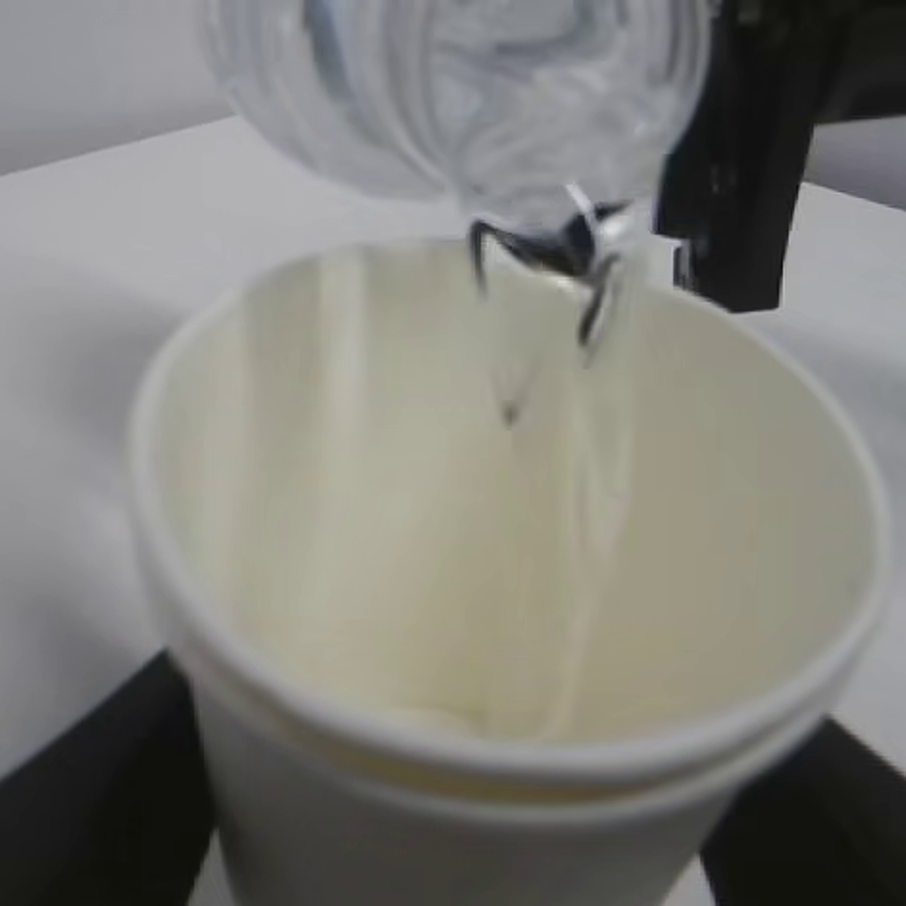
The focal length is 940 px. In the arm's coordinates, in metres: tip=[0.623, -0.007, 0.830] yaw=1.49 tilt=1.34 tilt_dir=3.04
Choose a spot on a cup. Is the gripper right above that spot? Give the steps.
Cup: pixel (362, 816)
Spot straight below the gripper: below the picture
Offset right in the picture ≈ -0.012 m
Offset up in the picture ≈ -0.041 m, ignoring height (the point only appears above the landing spot because of the viewpoint)
Picture right, in the arm's axes = (cos(yaw), sin(yaw)) = (cos(1.49), sin(1.49)) = (0.081, 0.997)
Picture up, in the arm's axes = (-sin(yaw), cos(yaw)) = (-0.997, 0.081)
Move = offset right × picture right + offset up × picture up = -0.012 × (0.081, 0.997) + (-0.041) × (-0.997, 0.081) = (0.040, -0.015) m
Goal = tip + move = (0.623, -0.007) + (0.040, -0.015) = (0.663, -0.022) m
Distance to move = √(0.040² + (-0.015)²) = 0.043 m
Lined up (within 0.02 m)? 0.043 ≥ 0.02, so no
